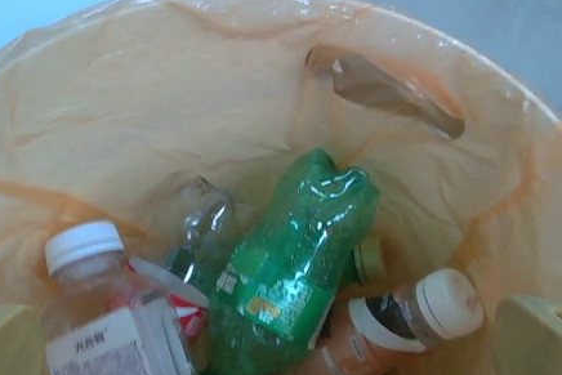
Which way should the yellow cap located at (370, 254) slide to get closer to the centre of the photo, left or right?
Left.
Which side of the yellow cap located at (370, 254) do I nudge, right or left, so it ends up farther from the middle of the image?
Left.
